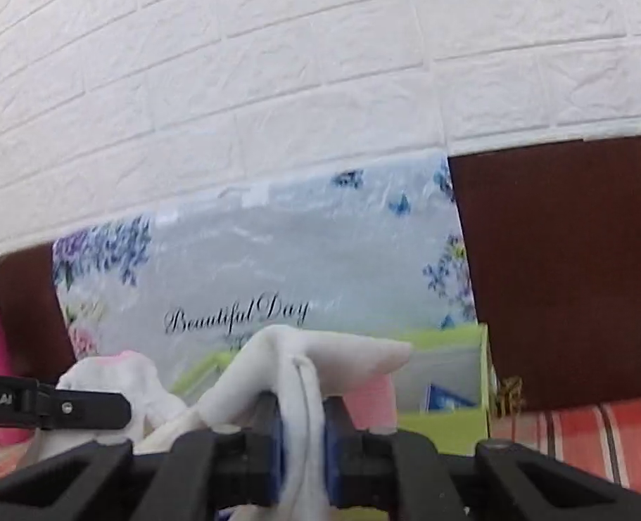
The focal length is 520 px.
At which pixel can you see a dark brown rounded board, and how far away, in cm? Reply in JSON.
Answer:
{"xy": [573, 275], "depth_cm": 42.1}

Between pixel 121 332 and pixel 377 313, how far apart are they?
30.4 centimetres

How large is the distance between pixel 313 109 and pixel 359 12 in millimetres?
107

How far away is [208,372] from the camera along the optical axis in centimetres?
51.1

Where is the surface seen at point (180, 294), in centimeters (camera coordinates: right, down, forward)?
(-14.9, 3.6, 54.5)

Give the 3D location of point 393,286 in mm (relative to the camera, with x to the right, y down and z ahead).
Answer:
(67, 23, 473)

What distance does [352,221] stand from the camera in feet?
1.56

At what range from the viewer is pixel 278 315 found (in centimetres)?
51.2

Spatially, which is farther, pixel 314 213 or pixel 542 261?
pixel 314 213

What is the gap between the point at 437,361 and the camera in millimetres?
458

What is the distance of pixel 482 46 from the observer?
0.43 meters

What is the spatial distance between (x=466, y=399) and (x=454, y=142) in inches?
9.27

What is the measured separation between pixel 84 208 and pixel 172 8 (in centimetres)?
26.3

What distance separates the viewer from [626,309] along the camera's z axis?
0.41 metres

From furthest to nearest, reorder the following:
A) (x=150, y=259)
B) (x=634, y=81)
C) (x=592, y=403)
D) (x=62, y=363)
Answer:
(x=62, y=363)
(x=150, y=259)
(x=592, y=403)
(x=634, y=81)

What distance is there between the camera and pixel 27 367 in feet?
2.17

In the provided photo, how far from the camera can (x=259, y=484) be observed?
3.47 inches
